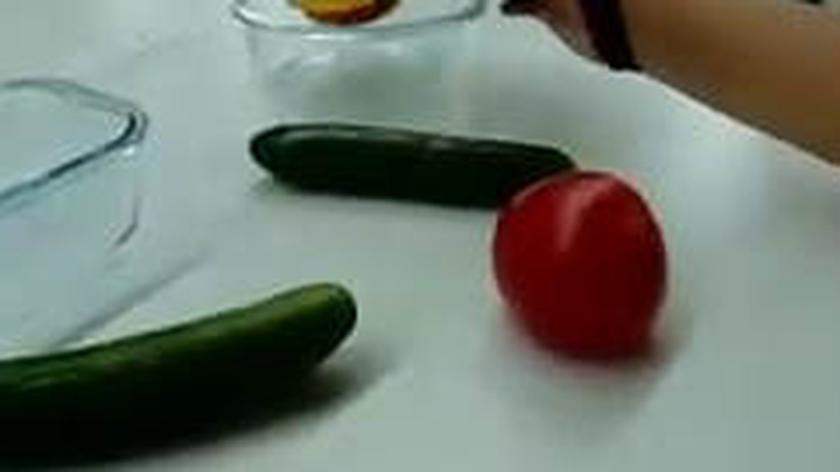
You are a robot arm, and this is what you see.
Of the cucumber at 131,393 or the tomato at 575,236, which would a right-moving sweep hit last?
the tomato
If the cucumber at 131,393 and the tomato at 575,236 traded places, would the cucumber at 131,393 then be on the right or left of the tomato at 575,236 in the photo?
right
